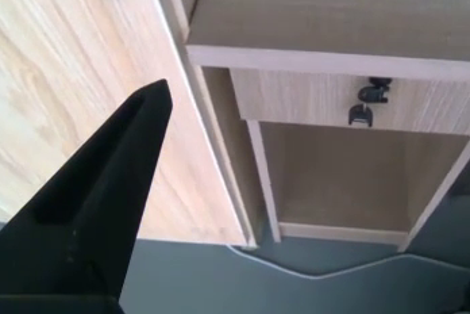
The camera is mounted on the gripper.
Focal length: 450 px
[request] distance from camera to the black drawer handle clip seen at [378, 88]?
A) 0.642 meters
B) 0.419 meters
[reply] B)
